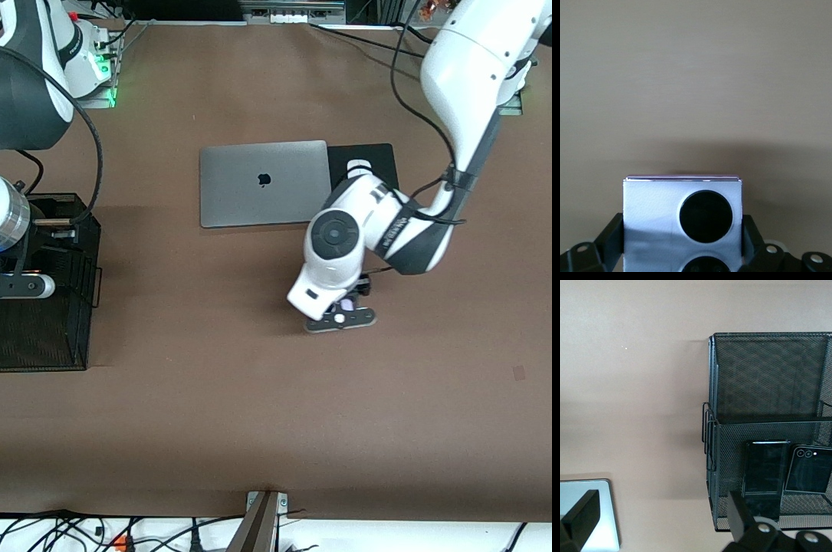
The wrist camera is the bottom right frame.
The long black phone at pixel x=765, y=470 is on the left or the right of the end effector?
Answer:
right
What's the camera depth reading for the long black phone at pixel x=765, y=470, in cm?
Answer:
36.5 centimetres
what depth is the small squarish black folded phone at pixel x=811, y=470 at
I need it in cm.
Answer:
36.2 centimetres
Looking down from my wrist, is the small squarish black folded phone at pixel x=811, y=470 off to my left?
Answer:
no
